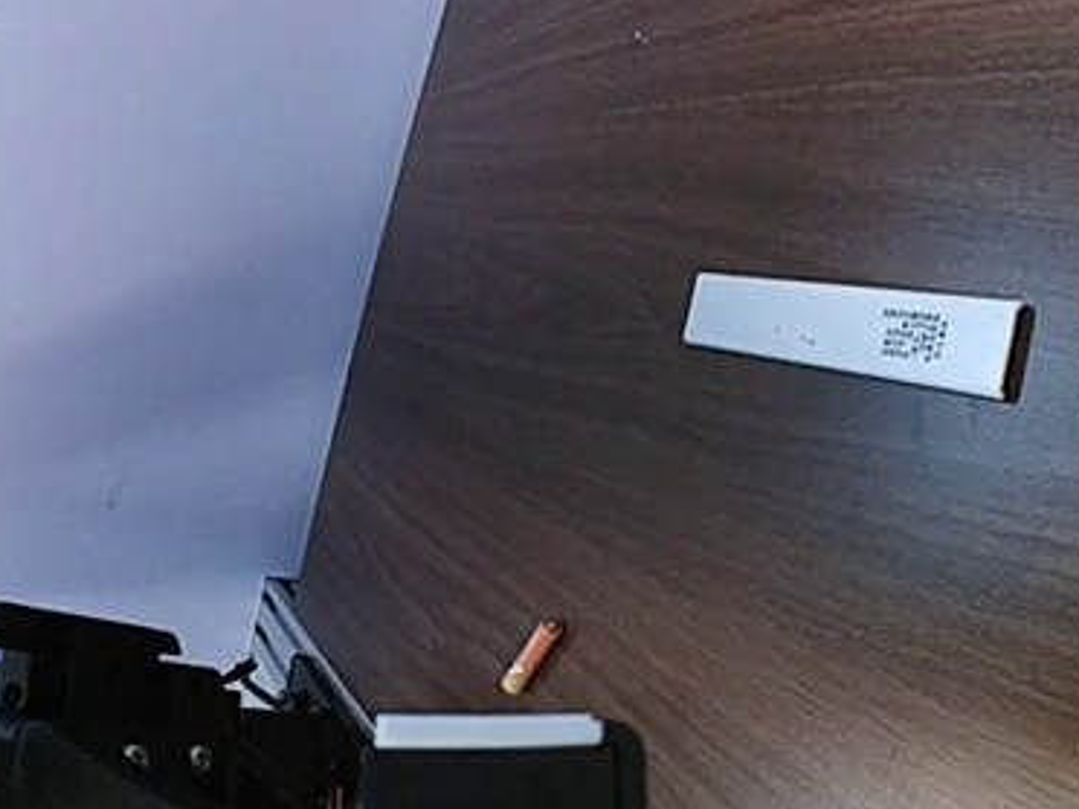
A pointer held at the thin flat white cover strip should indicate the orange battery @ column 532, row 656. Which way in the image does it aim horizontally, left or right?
Left
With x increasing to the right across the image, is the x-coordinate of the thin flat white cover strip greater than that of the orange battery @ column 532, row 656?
Yes
